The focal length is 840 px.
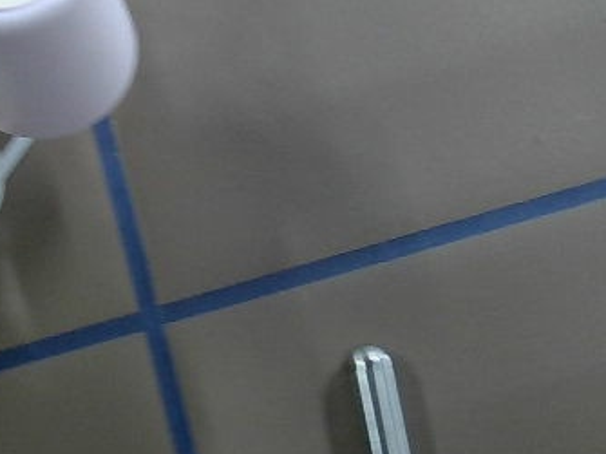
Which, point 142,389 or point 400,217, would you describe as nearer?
point 142,389

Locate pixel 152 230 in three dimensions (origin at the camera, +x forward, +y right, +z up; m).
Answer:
(0.406, -0.073, -0.002)

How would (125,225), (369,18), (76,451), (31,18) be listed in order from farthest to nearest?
(369,18), (125,225), (76,451), (31,18)

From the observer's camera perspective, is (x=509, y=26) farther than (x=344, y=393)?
Yes

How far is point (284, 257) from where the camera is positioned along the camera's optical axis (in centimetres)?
40.7

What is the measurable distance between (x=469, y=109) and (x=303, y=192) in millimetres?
92

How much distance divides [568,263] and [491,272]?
0.124ft

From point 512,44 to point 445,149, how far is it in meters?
0.064

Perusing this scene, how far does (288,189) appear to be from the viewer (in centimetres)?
41.5

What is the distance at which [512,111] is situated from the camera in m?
0.430

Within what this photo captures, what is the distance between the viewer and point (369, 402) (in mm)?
388

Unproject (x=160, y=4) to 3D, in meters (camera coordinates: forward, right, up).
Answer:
(0.430, -0.072, 0.112)

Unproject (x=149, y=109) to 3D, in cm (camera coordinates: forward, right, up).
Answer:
(41.9, -7.6, 5.8)

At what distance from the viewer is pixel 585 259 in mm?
417

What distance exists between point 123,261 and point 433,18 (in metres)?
0.197

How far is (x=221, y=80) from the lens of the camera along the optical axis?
0.424 meters

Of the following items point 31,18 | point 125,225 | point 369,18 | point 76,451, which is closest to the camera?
point 31,18

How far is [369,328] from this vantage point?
0.402 m

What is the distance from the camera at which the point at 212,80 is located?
42.4 centimetres

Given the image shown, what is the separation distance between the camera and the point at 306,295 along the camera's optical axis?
1.325ft

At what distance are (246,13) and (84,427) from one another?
220mm

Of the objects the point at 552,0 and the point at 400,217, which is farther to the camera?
the point at 552,0

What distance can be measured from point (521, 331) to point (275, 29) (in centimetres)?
19.1
